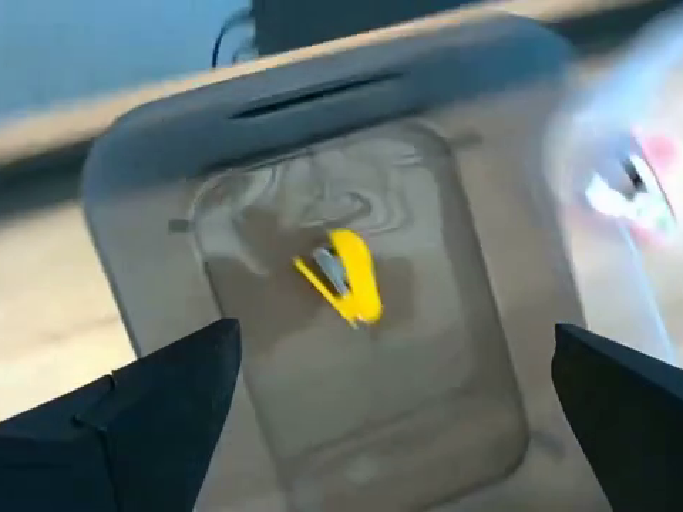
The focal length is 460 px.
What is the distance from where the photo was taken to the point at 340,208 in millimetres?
204

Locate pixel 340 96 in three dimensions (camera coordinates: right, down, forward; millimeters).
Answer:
(0, -68, 197)

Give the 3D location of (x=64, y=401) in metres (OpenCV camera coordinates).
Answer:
(-0.040, 0.021, 0.066)

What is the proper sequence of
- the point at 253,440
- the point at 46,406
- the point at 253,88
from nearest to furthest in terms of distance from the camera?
the point at 46,406 < the point at 253,88 < the point at 253,440

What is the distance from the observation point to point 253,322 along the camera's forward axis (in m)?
0.20

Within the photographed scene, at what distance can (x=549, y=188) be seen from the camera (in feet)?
0.71

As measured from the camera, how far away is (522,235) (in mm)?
216

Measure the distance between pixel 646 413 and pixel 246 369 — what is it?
159mm

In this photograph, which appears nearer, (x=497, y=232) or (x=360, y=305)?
(x=360, y=305)

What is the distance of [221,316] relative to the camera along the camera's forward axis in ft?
0.66

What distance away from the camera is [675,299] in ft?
0.75

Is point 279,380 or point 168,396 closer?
point 168,396

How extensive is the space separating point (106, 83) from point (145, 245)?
6.8cm

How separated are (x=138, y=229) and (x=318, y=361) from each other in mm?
95

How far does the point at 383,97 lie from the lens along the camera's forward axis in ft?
0.66

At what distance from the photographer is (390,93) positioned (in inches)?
7.89

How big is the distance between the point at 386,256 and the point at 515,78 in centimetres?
10.2

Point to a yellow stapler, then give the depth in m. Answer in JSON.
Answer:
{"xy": [345, 279], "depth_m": 0.189}
